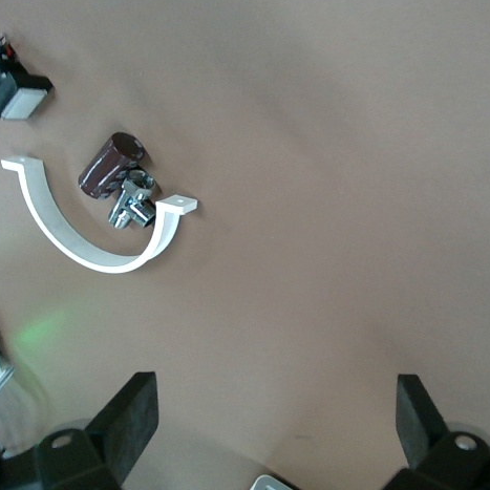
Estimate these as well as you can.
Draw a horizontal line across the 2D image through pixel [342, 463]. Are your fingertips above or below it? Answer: above
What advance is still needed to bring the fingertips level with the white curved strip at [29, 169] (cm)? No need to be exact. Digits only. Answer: 22
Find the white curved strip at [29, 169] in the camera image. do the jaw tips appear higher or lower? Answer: lower
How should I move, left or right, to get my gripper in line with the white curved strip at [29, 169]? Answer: left
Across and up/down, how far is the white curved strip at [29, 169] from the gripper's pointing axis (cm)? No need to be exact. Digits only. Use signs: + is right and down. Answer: -25, -11
